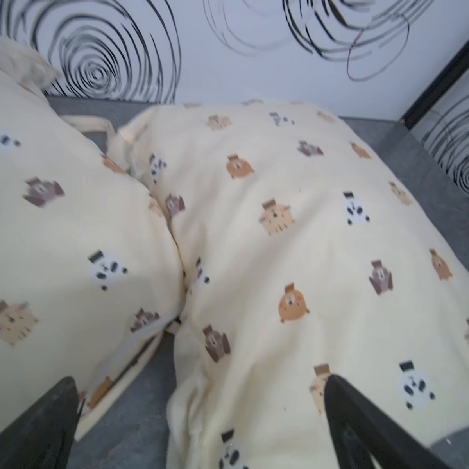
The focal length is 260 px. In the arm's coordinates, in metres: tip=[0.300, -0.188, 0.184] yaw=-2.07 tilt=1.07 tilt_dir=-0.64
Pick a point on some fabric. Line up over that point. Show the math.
Fabric: at (328, 282)
Where the gripper would land: (154, 405)
Gap right in the image ≈ 0.123 m
Gap up in the image ≈ 0.075 m
Image right, in the arm's axes = (cos(yaw), sin(yaw)) = (cos(-2.07), sin(-2.07)) = (-0.479, -0.878)
Image up, in the arm's axes = (-sin(yaw), cos(yaw)) = (0.878, -0.479)
Move = gap right × image right + gap up × image up = 0.123 × (-0.479, -0.878) + 0.075 × (0.878, -0.479) = (0.007, -0.144) m
Target = tip + move = (0.300, -0.188) + (0.007, -0.144) = (0.307, -0.332) m
Distance to move = √(0.007² + (-0.144)²) = 0.144 m
Lined up before the move (within 0.02 m)? 0.144 ≥ 0.02, so no
